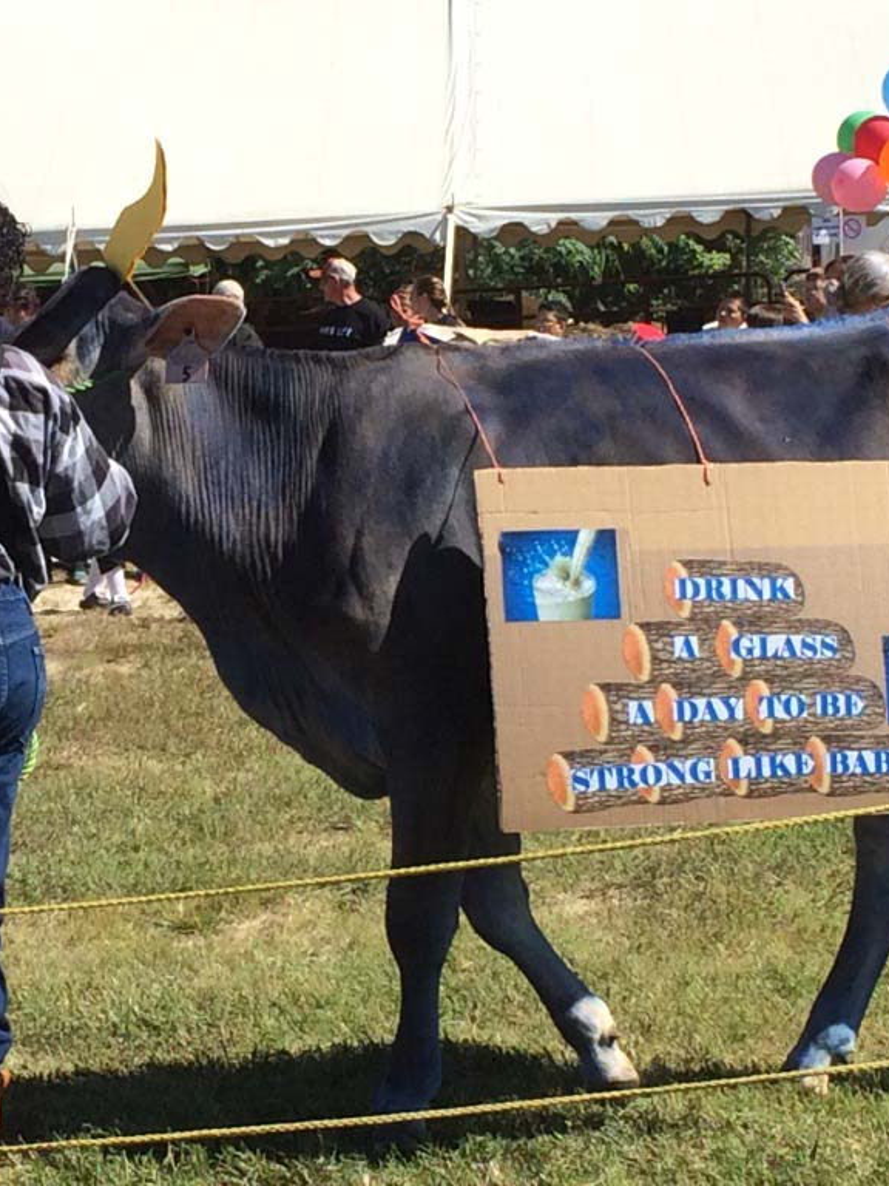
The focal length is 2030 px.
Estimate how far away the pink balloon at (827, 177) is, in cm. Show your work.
Edge pixels: (838, 150), (824, 203)
True size ≈ 32.5 cm
Size in the image = √((838 - 824)² + (203 - 150)²) = 55 px
Distance from the camera = focal length × true size / size in the image = 2030 × 32.5 / 55 = 1199.5 cm
